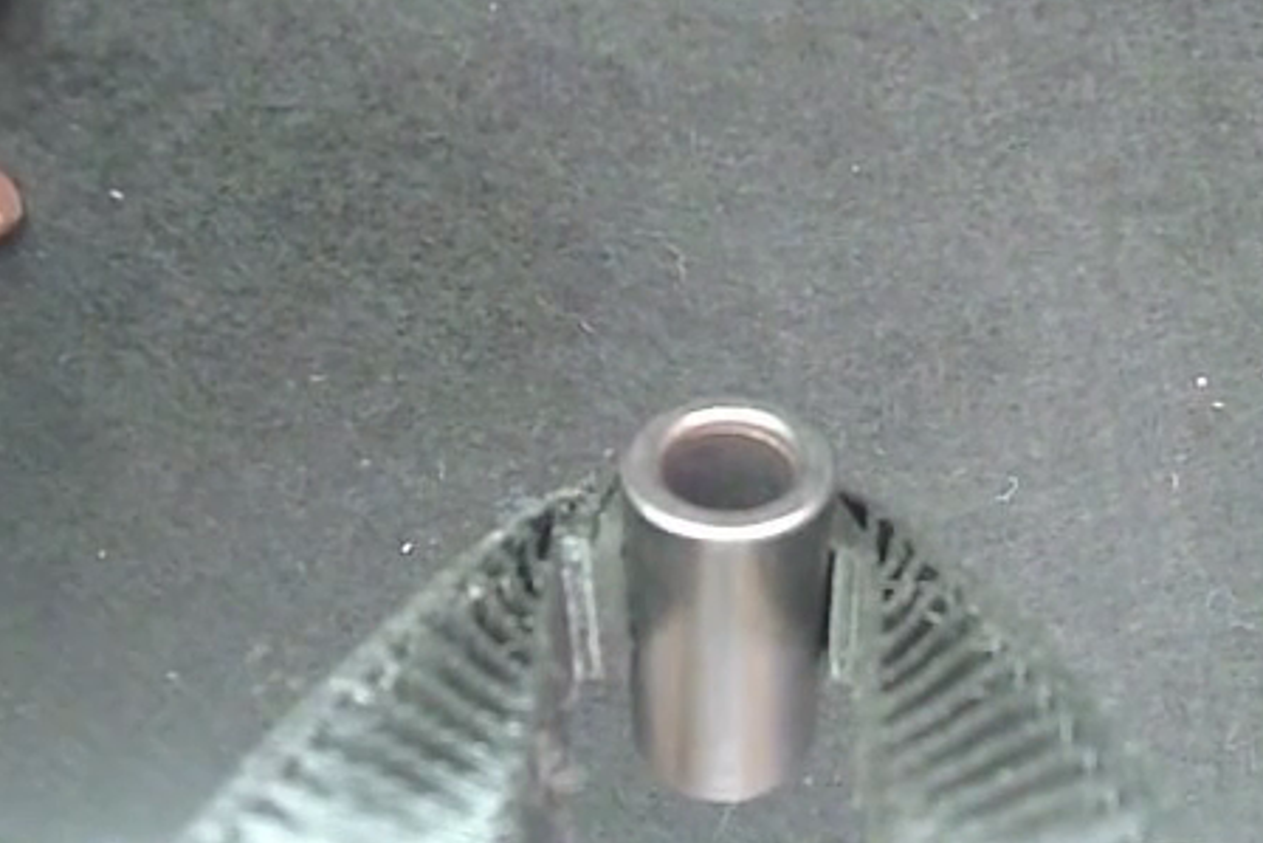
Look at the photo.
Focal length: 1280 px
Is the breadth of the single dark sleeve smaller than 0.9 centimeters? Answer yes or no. no
